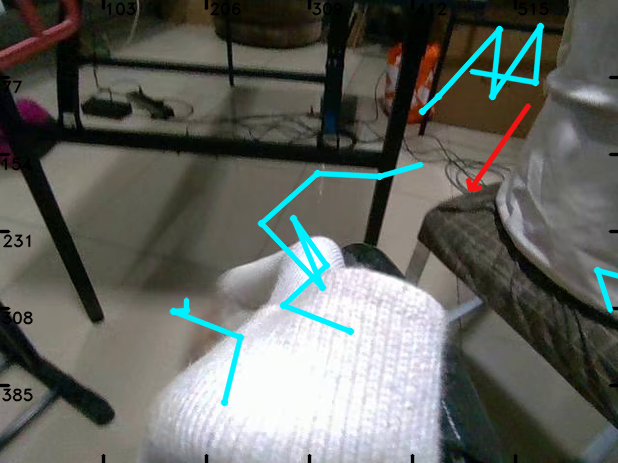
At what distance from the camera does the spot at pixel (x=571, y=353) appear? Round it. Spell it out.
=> forty-five centimetres
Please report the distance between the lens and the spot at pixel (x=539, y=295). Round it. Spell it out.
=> forty-eight centimetres
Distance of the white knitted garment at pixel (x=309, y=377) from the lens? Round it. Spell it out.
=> five centimetres
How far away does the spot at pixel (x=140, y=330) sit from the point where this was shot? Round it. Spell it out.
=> eighty-three centimetres
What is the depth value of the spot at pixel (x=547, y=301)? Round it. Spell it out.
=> forty-seven centimetres
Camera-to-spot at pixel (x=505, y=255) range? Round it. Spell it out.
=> fifty-two centimetres
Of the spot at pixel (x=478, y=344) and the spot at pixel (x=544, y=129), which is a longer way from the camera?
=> the spot at pixel (x=478, y=344)
